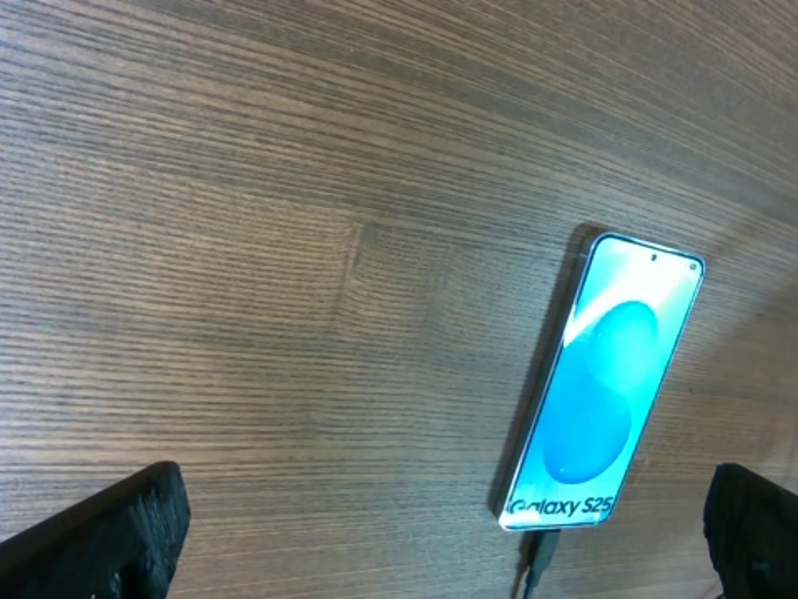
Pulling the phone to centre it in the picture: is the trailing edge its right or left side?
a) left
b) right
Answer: b) right
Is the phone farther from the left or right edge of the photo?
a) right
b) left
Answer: b) left
